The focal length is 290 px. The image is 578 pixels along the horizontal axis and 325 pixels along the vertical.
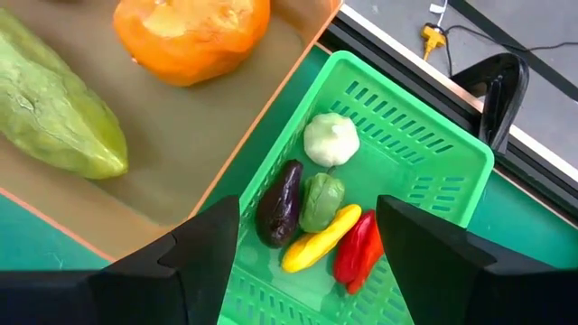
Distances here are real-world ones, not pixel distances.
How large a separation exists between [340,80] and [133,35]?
11.6 centimetres

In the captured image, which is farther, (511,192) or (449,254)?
(511,192)

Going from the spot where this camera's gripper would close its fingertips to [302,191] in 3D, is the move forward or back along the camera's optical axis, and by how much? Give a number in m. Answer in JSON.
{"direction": "forward", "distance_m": 0.086}

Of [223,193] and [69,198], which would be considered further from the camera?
[223,193]

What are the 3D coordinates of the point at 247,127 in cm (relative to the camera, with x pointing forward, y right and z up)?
(20.3, -2.8, 2.3)

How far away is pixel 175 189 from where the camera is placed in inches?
7.51

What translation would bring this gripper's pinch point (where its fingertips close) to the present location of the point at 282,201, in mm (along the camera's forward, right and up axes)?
(71, -14, -7)

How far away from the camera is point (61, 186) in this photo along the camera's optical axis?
0.508ft

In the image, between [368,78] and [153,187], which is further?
[153,187]

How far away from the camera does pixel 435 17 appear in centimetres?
124.5

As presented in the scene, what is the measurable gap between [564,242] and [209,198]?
0.281 m

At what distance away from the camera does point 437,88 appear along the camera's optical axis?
217 mm

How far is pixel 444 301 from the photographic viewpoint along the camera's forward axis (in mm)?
73

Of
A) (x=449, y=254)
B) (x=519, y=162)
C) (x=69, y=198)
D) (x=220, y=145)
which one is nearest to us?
(x=449, y=254)

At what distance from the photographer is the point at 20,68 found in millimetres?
143

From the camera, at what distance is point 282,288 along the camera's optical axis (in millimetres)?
191

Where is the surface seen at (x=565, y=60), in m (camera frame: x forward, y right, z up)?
(1.349, 1.290, 0.460)

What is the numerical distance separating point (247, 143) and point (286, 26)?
0.092 meters

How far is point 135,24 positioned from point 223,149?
8.7 cm

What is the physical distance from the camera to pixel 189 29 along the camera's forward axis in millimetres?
151

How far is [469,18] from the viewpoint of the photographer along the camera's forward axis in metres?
1.279

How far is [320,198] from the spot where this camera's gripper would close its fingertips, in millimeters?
67

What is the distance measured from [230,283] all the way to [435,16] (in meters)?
1.444

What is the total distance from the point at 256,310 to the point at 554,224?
0.247m

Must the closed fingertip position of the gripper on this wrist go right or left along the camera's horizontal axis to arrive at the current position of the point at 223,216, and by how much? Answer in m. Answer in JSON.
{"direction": "left", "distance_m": 0.029}

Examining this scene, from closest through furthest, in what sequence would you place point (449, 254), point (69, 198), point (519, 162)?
point (449, 254) → point (69, 198) → point (519, 162)

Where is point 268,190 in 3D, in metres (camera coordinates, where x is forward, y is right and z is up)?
(0.186, -0.012, -0.019)
